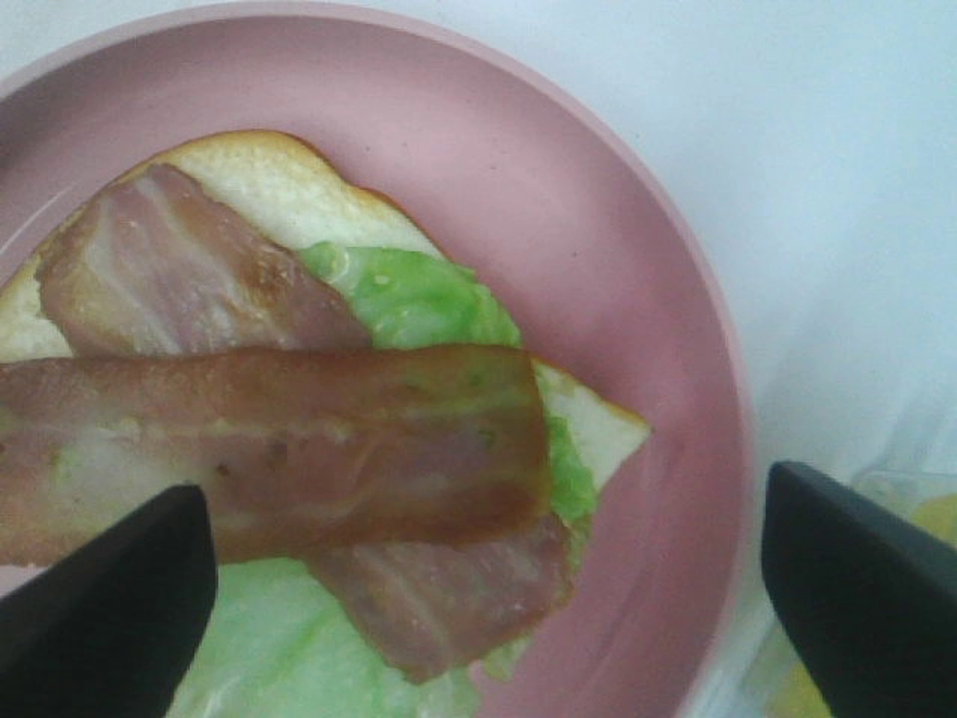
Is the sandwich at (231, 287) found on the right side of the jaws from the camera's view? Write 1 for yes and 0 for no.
0
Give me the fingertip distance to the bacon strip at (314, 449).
5.1 centimeters
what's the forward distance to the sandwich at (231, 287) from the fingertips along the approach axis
4.9 centimeters
